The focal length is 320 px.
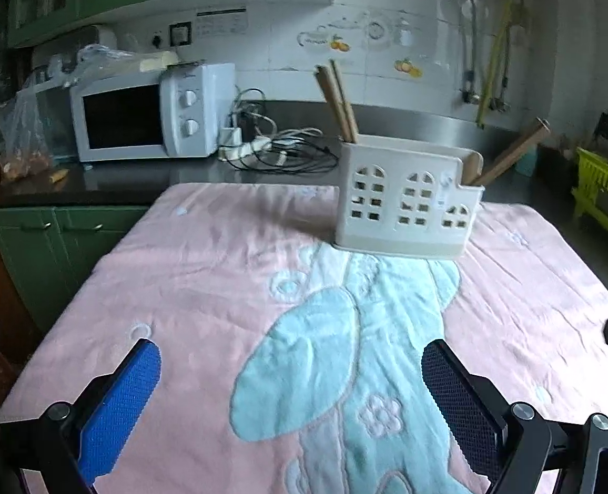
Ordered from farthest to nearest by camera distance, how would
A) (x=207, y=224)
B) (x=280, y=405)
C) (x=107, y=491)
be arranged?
(x=207, y=224) > (x=280, y=405) > (x=107, y=491)

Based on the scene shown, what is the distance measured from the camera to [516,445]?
5.2 cm

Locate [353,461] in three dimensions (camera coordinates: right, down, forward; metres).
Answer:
(0.038, 0.155, 0.196)

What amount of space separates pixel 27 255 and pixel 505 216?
4.262 ft

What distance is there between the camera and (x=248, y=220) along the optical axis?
19.25 inches

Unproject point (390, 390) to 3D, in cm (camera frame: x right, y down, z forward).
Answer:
(7.4, 12.1, 25.0)

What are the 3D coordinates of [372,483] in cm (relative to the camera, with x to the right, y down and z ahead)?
(5.0, 16.6, 18.0)

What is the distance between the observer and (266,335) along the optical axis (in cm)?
29.7

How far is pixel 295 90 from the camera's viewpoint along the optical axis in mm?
1020

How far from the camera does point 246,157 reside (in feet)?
2.71

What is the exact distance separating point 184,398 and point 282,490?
0.11 m

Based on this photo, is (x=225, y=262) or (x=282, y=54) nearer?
(x=225, y=262)

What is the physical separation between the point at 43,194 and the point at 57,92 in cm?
39.1

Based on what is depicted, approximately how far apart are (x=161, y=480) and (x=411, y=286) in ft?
1.06

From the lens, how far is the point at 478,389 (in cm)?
7.4

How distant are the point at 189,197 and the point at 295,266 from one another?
0.909 feet

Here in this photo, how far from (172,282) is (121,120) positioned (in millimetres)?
639

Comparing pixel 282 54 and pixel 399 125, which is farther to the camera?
pixel 399 125

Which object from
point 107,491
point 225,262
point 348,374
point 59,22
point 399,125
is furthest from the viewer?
point 399,125

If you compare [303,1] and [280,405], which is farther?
[303,1]

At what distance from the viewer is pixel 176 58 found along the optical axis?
0.89 meters

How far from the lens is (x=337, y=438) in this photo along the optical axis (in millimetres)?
212

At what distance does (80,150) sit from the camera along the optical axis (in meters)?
0.77
